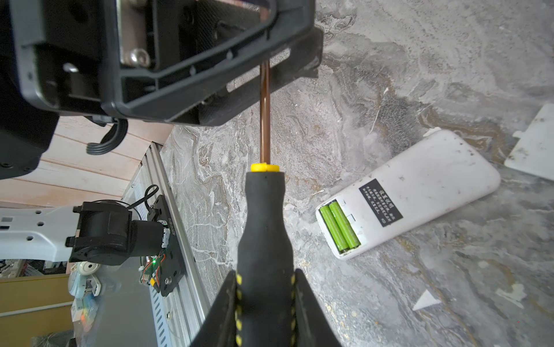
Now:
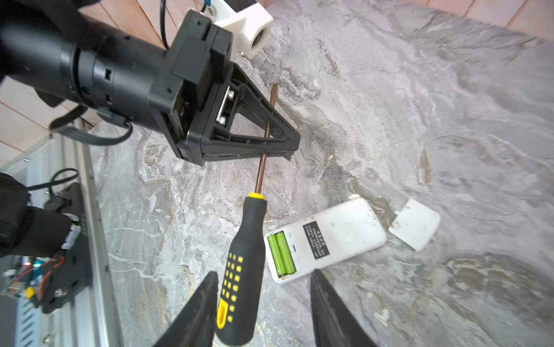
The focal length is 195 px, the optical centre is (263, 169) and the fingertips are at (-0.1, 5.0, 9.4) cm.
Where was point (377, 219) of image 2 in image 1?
[478, 154]
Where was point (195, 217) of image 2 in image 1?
[247, 203]
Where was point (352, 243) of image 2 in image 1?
[436, 197]
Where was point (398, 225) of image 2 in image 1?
[524, 154]
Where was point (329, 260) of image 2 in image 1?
[405, 225]
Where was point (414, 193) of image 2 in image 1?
[552, 92]
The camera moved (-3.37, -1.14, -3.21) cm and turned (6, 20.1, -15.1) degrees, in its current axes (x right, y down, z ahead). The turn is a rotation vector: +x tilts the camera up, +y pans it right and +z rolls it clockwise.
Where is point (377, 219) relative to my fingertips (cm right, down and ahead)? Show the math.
Same point in image 1: (478, 154)
Lens distortion: small
With the camera's turn undone = (478, 154) rotated by (-6, -20.1, 15.1) degrees = (362, 211)
Shift in x = 362 - 377 = -15 px
Pixels from centre = 362 - 263 = 99 px
Depth = (focal length · move right - pixels from centre · move ahead) / shift = (195 · (-3.37) - 99 · (-3.21)) / (-15) = (-657.15 - (-317.79)) / (-15) = -339.36 / (-15) = 22.6 cm
Right of the camera ≈ 13.4 cm
Down from the camera ≈ 5.5 cm
Offset = (right, down, depth) - fingertips = (13.4, 5.5, 22.6) - (-0.1, 5.0, 9.4) = (13.5, 0.5, 13.2) cm
Is that point where the fingertips would close? no
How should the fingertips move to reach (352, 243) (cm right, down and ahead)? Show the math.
Same point in image 1: (436, 197)
Lens distortion: small
With the camera's turn undone = (436, 197) rotated by (-6, -20.1, 15.1) degrees = (331, 240)
Shift in x = 331 - 352 = -21 px
Pixels from centre = 331 - 263 = 68 px
Depth = (focal length · move right - pixels from centre · move ahead) / shift = (195 · (-3.37) - 68 · (-3.21)) / (-21) = (-657.15 - (-218.28)) / (-21) = -438.87 / (-21) = 20.9 cm
Right of the camera ≈ 9.6 cm
Down from the camera ≈ 7.5 cm
Offset = (right, down, depth) - fingertips = (9.6, 7.5, 20.9) - (-0.1, 5.0, 9.4) = (9.7, 2.5, 11.5) cm
Is that point where the fingertips would close? no
